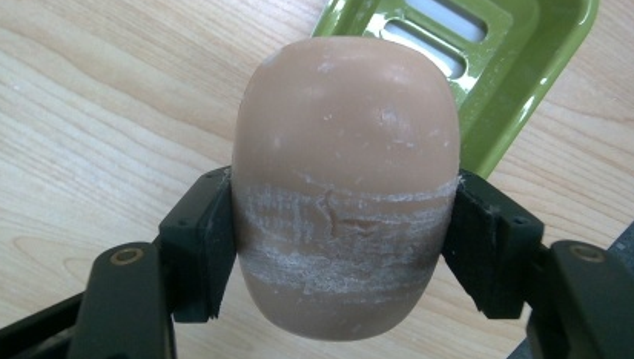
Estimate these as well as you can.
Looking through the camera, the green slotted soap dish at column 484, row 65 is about 0.156 meters away.
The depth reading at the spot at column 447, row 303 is 0.205 meters.
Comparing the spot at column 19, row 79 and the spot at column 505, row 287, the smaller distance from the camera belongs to the spot at column 505, row 287.
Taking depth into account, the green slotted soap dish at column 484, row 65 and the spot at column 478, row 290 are 0.119 meters apart.
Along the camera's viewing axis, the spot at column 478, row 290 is 0.079 meters out.
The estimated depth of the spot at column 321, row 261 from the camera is 0.078 meters.
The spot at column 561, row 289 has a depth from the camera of 0.060 meters.
